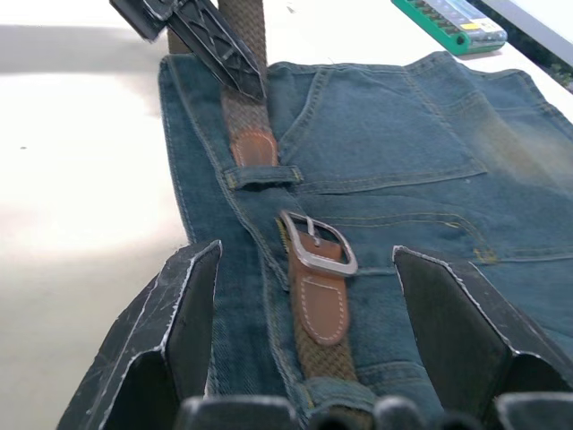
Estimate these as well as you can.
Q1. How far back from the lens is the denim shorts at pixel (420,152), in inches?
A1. 11.8 inches.

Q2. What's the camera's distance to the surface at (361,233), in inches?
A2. 8.7 inches.

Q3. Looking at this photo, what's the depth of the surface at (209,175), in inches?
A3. 8.8 inches.

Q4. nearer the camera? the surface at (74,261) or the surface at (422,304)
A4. The surface at (422,304).

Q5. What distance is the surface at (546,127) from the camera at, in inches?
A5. 15.4 inches.

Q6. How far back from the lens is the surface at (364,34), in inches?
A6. 16.6 inches.

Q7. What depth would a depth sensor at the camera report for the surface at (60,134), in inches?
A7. 8.4 inches.

